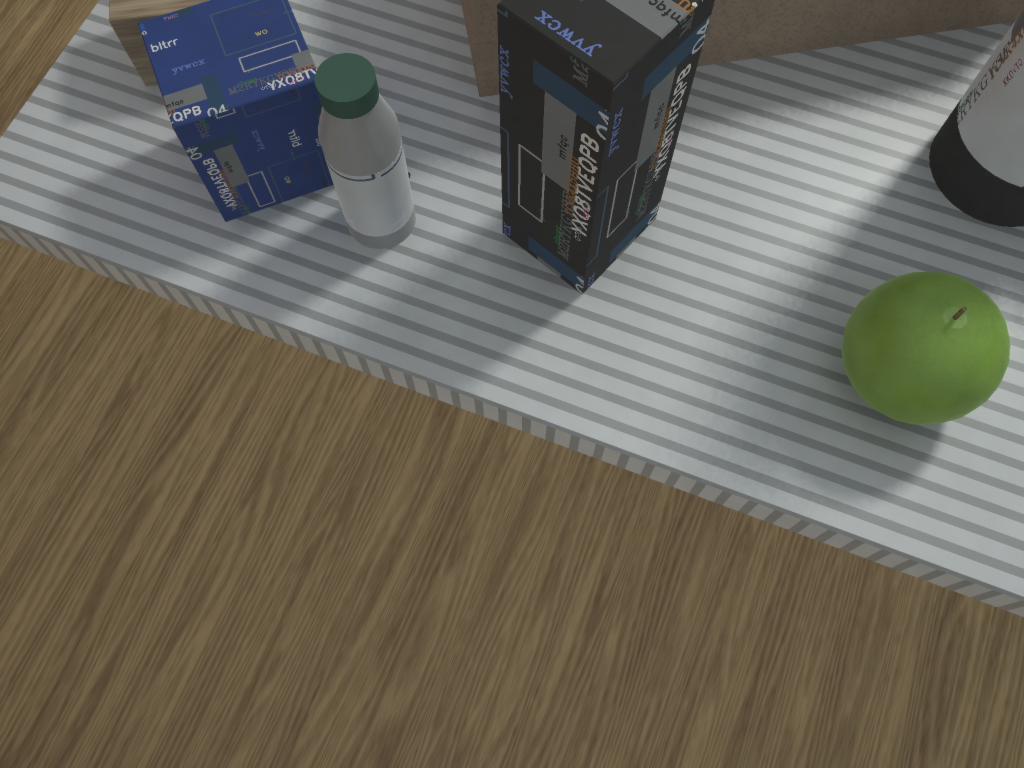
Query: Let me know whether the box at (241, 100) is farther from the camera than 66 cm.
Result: no
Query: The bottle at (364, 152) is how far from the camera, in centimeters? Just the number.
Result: 47.0
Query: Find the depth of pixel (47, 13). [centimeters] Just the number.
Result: 167.8
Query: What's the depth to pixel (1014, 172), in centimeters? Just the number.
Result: 51.8
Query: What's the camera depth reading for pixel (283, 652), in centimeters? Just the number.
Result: 125.9
